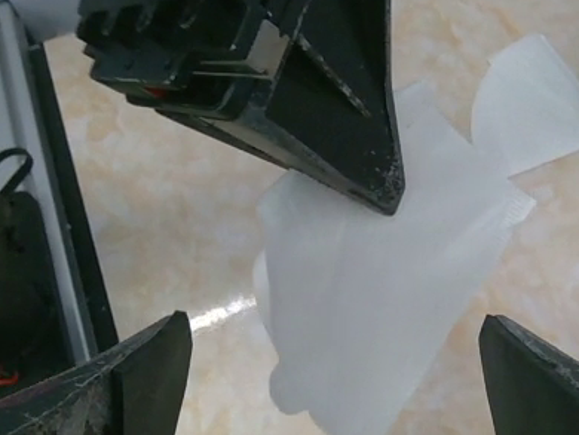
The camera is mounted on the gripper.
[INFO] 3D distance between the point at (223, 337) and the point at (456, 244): 23.7 centimeters.
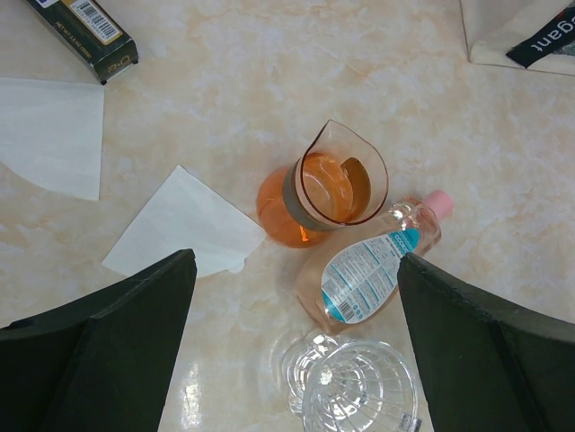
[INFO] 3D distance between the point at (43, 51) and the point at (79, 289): 23.0 centimeters.
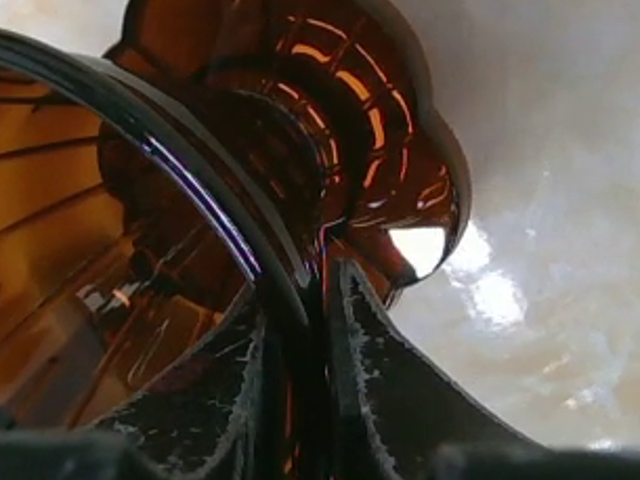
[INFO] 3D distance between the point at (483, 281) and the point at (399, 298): 2.7 centimeters.
